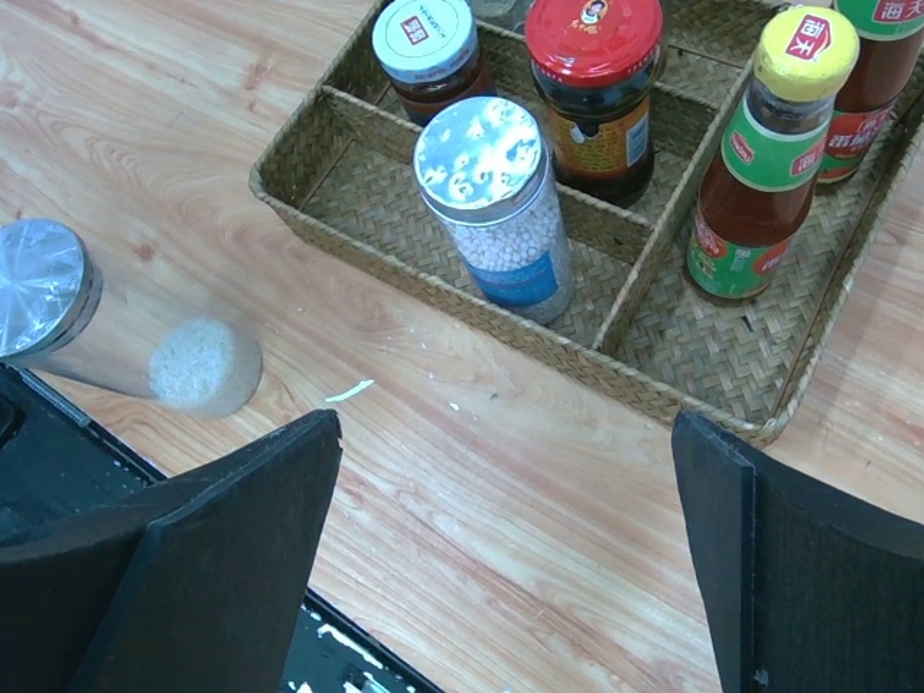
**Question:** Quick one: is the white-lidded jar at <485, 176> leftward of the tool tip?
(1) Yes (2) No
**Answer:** 1

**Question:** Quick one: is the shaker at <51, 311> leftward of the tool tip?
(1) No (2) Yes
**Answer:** 2

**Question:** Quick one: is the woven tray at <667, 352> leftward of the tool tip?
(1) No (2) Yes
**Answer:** 1

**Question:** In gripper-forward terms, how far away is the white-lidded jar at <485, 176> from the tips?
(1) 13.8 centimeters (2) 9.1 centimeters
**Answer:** 1

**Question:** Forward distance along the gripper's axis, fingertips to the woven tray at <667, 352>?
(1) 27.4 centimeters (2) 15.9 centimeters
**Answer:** 2

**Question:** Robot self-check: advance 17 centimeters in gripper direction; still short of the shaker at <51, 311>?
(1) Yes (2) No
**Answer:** 2

